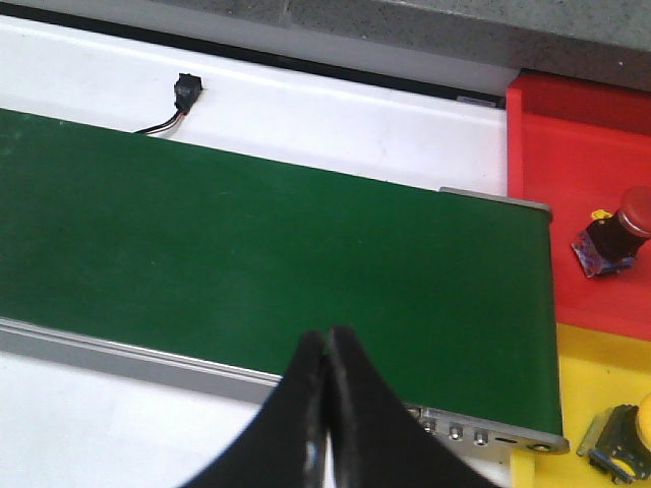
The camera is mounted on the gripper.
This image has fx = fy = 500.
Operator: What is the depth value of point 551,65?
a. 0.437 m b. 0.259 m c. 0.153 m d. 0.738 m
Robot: a
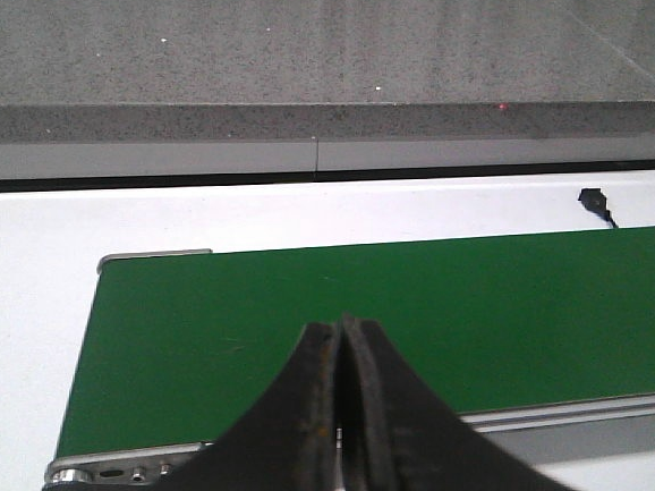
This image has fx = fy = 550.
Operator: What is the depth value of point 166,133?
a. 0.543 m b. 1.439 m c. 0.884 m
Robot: a
